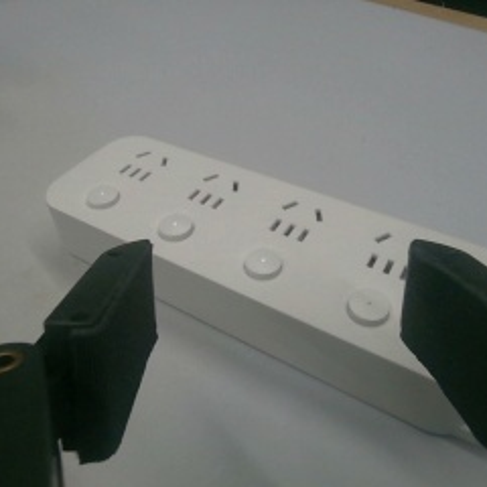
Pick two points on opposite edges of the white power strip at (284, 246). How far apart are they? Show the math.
Physical span: about 7.2 cm
Opposite edges: (251, 344), (303, 190)
Apparent span = sqrt((303 - 251)^2 + (344 - 190)^2) = 163 px
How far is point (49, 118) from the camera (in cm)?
31.5
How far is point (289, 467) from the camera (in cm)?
14.6
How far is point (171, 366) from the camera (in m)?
0.174
